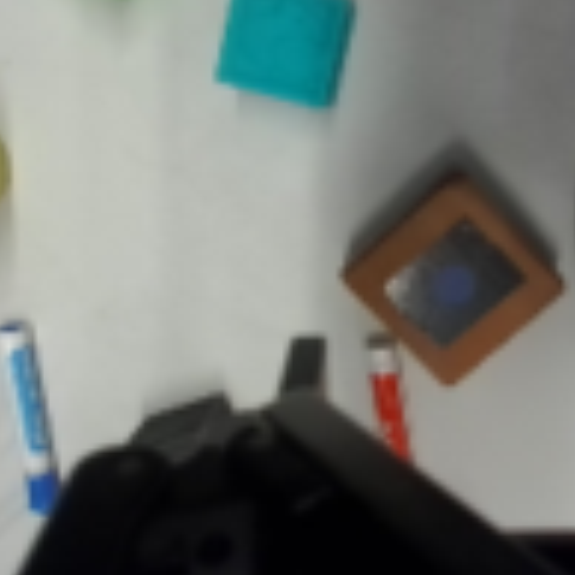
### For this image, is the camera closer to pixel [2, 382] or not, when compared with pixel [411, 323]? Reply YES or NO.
NO

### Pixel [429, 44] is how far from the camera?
~385 millimeters

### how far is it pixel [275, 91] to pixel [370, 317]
~148 millimeters

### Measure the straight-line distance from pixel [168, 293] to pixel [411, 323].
~151 millimeters

